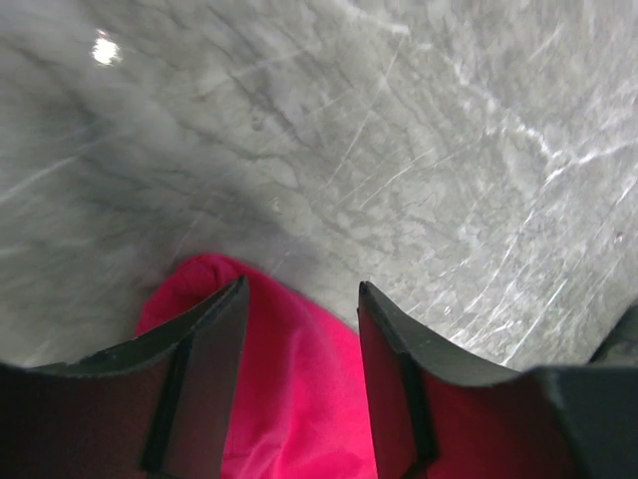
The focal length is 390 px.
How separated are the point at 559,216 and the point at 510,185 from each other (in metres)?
0.087

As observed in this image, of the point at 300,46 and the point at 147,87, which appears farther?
the point at 300,46

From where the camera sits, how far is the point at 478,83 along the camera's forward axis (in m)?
0.189

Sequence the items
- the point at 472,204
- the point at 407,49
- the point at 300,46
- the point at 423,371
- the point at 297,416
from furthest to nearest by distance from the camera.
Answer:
the point at 472,204, the point at 297,416, the point at 407,49, the point at 300,46, the point at 423,371

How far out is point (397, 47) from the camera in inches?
6.12

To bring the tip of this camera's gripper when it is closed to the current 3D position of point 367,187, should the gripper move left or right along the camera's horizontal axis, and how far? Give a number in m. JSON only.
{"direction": "right", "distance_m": 0.028}

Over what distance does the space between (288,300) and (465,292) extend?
0.148 m

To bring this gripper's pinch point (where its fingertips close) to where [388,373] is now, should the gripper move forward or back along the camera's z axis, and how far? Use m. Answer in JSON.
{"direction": "back", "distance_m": 0.065}

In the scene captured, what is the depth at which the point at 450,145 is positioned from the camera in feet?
0.644

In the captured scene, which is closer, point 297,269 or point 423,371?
point 423,371

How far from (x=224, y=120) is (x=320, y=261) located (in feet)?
0.256

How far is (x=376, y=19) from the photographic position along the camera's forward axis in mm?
146

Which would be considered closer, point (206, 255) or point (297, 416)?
point (206, 255)

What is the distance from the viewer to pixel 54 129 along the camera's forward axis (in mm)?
106

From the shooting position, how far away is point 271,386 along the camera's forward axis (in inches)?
6.87

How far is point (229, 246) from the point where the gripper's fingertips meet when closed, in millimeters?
32

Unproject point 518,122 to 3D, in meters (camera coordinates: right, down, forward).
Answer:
(0.114, -0.068, 0.220)

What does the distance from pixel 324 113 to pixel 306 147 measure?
1.5cm

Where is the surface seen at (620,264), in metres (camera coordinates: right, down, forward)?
(0.340, 0.026, 0.433)

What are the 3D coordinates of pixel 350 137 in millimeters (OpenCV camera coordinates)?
(14, -43, 161)

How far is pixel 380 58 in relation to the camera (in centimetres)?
15.3

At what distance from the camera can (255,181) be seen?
146mm

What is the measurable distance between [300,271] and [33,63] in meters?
0.117

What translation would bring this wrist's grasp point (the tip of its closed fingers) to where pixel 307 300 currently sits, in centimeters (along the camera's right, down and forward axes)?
(0.1, 1.0, 3.7)

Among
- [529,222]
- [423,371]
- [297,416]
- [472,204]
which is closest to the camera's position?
[423,371]

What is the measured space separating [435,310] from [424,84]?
14.4cm

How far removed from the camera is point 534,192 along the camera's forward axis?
10.30 inches
